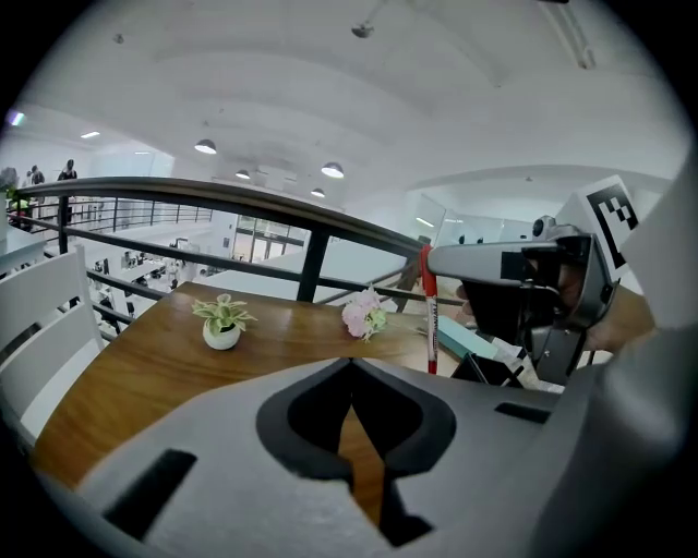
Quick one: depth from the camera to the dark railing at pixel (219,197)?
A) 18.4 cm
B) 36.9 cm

B

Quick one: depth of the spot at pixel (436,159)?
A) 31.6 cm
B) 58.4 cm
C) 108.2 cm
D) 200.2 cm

D

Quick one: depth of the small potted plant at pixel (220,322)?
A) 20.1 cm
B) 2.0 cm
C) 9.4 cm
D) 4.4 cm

A

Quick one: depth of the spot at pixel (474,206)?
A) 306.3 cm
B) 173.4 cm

A

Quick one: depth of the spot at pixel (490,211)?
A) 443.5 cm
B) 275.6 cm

B

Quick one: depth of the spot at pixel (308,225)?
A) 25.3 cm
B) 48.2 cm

B

